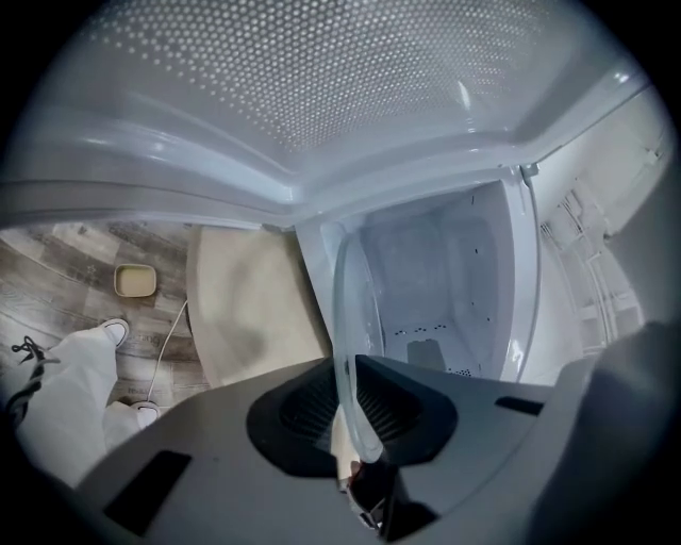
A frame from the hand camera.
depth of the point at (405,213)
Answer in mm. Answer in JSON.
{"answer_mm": 323}
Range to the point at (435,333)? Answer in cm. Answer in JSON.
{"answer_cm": 34.3}
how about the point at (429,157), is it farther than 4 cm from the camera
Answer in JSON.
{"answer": true}
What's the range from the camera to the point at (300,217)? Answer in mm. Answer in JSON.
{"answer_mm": 133}
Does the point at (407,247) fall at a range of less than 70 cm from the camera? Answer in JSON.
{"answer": true}
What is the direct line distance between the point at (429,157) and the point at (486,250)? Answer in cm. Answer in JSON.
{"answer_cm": 17.8}
